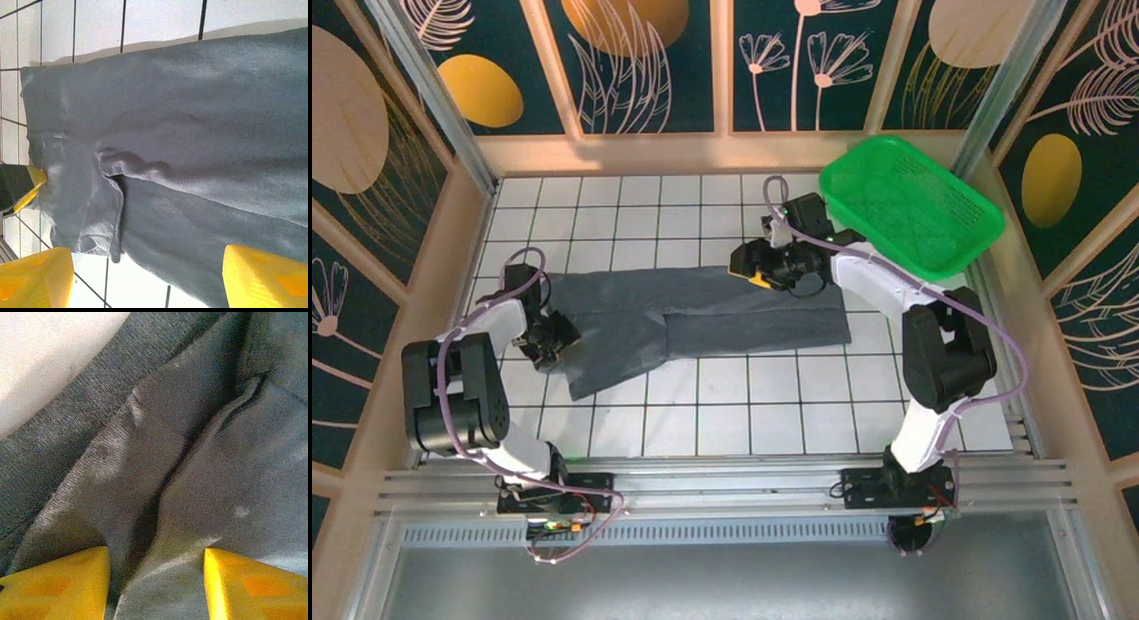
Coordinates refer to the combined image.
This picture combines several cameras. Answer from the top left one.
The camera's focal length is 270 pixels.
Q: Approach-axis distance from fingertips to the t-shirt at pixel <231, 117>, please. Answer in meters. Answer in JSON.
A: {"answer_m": 0.129}
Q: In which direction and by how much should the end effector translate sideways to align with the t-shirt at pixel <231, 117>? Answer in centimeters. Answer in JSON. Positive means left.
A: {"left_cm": -6.5}
